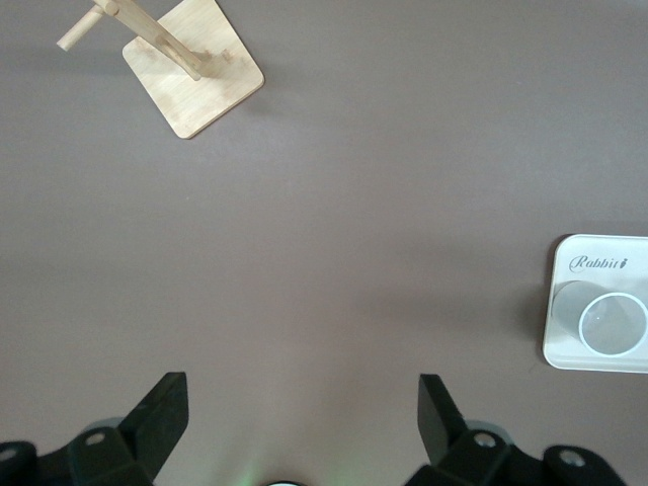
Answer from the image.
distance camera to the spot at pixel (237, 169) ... 0.617 meters.
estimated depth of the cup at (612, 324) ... 0.600 meters.
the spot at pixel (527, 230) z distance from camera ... 0.614 meters.
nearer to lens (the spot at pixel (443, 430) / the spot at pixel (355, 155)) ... The spot at pixel (443, 430).
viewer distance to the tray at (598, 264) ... 0.615 meters.
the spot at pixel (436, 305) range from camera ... 0.638 meters.
